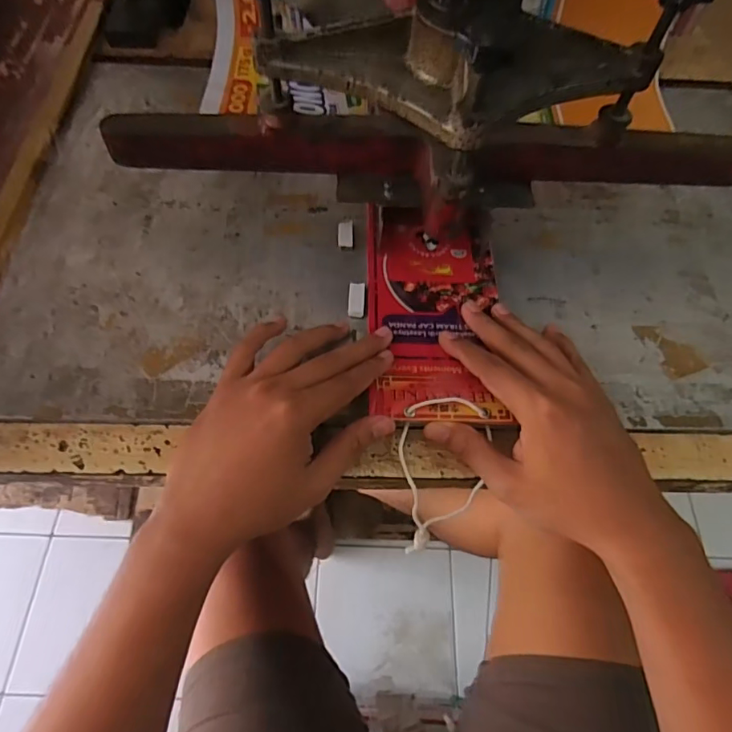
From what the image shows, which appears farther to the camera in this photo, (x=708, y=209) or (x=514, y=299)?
(x=708, y=209)

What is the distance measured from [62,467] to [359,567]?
0.923m

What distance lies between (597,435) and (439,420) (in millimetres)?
96

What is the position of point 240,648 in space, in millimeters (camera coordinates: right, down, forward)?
(-125, 281, 506)

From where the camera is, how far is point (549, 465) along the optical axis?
30.4 centimetres

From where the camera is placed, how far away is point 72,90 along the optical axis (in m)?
0.504

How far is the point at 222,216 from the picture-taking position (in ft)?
1.436

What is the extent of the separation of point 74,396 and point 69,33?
1.431ft

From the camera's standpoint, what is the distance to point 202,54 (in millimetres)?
554

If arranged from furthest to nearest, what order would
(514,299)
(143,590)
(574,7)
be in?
(574,7) → (514,299) → (143,590)

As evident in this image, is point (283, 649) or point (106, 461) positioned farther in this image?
point (283, 649)

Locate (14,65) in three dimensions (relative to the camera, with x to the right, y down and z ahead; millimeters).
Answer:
(-352, -300, 507)

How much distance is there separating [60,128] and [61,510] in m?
1.021

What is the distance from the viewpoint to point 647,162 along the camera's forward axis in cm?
39.4

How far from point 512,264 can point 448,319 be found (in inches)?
3.26

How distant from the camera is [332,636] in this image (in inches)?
42.89

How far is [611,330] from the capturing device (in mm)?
399

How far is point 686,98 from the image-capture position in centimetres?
54.5

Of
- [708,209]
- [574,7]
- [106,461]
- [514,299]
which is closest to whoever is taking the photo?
[106,461]

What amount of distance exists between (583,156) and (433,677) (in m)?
1.045

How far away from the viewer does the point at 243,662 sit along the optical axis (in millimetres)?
496

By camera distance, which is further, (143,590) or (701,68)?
(701,68)

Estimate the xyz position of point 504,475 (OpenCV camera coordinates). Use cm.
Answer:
(8.7, 6.9, 32.0)
